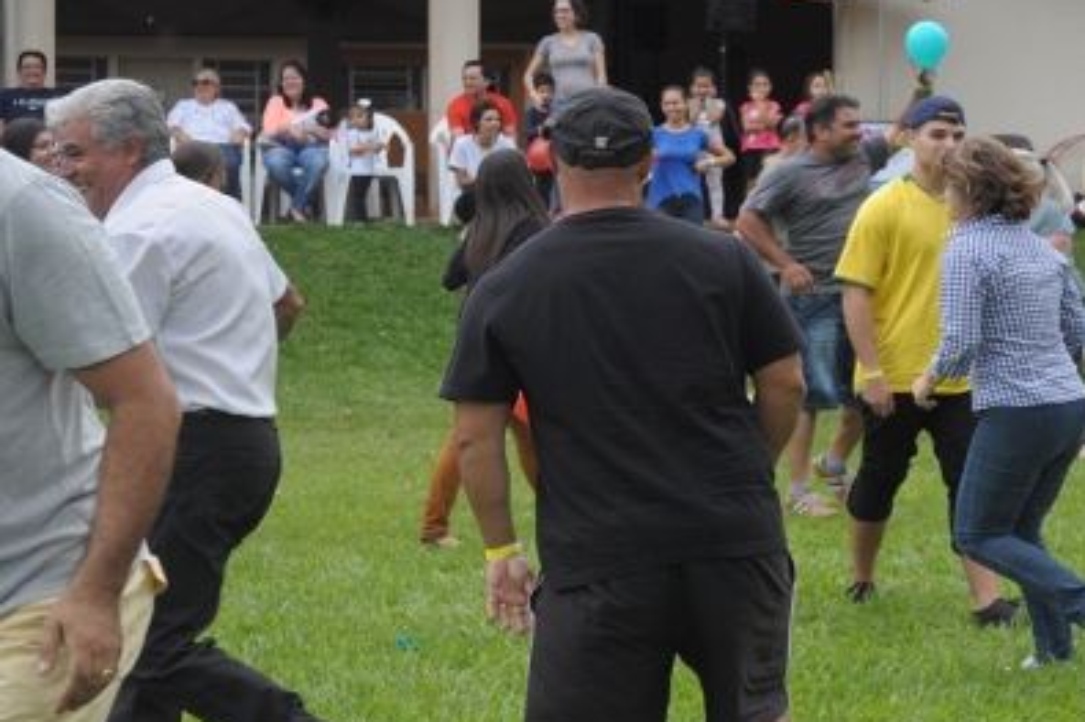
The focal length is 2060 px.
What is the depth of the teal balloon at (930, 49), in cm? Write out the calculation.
Endpoints: (927, 20), (927, 72)
Actual span ≈ 36.3 cm
Apparent span = 72 − 20 = 52 px
Depth = focal length × actual span ÷ apparent span = 2060 × 36.3 ÷ 52 = 1438.0 cm
